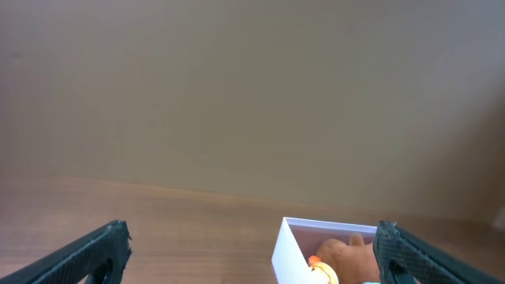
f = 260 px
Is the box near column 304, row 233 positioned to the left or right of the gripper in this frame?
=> right
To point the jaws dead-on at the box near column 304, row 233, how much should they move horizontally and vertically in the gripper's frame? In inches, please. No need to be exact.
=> right 4 in, down 11 in
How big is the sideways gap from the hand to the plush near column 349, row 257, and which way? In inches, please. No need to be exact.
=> right 6 in
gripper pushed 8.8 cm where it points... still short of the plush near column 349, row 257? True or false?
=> true
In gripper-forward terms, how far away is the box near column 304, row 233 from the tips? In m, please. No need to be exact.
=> 0.26 m
